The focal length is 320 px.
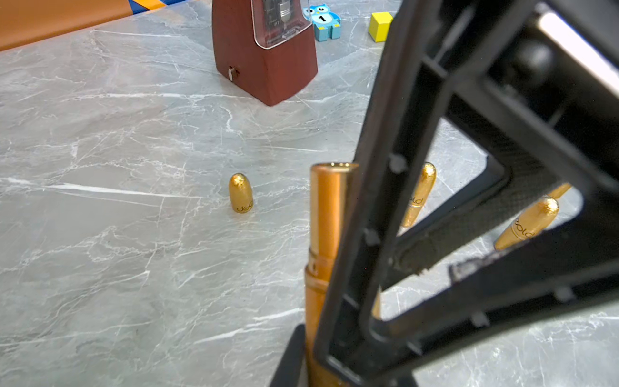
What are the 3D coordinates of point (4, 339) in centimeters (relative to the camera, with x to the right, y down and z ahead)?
(-19.9, 8.8, 24.7)

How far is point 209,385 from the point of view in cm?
23.2

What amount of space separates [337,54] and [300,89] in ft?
0.322

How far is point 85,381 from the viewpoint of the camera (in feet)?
0.767

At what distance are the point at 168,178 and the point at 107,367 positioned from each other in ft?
0.475

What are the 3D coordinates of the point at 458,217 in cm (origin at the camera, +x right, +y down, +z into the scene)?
(4.6, 0.7, 9.5)

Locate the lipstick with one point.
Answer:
(329, 224)

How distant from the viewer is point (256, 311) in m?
0.256

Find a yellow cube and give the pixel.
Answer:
(380,26)

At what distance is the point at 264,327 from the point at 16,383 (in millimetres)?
150

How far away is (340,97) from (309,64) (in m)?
0.055

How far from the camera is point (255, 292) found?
0.264m

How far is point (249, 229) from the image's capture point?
0.958 feet

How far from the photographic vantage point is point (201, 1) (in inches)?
19.94

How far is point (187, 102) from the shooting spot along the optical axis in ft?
1.237

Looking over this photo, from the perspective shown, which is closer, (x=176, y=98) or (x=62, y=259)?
(x=62, y=259)

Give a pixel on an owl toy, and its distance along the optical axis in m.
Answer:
(323, 22), 0.455 m

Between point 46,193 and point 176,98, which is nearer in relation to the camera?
point 46,193

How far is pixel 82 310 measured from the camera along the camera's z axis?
25.7cm

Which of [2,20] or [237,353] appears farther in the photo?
[2,20]

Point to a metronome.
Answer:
[265, 41]
